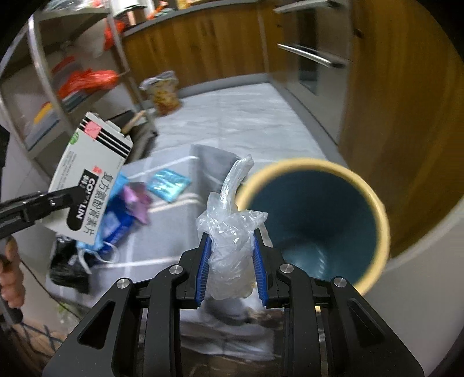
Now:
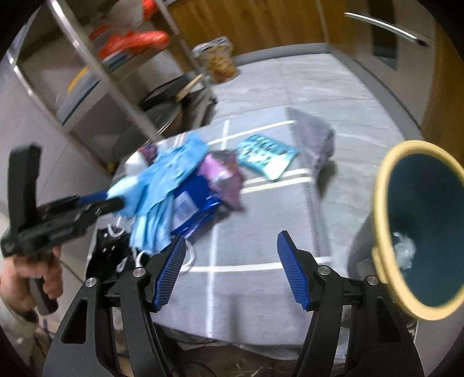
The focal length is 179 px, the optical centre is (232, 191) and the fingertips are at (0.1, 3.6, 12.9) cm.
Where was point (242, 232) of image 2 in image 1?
[147, 239]
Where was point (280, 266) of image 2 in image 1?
[167, 260]
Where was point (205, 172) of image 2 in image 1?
[124, 197]
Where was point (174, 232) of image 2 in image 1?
[105, 239]
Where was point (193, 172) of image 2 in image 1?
[116, 198]
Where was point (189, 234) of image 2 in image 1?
[115, 241]
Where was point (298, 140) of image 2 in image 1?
[194, 172]
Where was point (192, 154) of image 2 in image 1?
[115, 185]
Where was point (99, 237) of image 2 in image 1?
[57, 242]
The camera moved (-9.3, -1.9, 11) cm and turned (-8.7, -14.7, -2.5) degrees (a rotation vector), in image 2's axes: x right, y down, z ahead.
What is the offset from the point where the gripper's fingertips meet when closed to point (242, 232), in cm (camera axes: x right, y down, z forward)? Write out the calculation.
Match in image 1: (147, 239)
Lens distortion: too large to triangulate
Depth ≈ 23.5 cm
Right of the camera = (x - centre x) × depth / focal length = (242 - 232) × 23.5 / 179 = 1.3 cm
Down from the camera = (y - centre y) × depth / focal length = (232 - 191) × 23.5 / 179 = 5.4 cm
From the fingertips = (right, down, depth) - fingertips = (1.3, 5.4, 23.5) - (0.1, 3.6, 12.9) = (1.2, 1.8, 10.6) cm
Would the fingertips close on that exact spot? no
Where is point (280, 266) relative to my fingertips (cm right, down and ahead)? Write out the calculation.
Match in image 1: (167, 260)
Lens distortion: too large to triangulate
Depth ≈ 19.2 cm
Right of the camera ≈ 5.7 cm
Down from the camera ≈ 8.8 cm
From the fingertips = (right, down, depth) - fingertips = (5.7, 8.8, 19.2) - (0.1, 3.6, 12.9) = (5.6, 5.2, 6.3) cm
Would the fingertips close on that exact spot? no
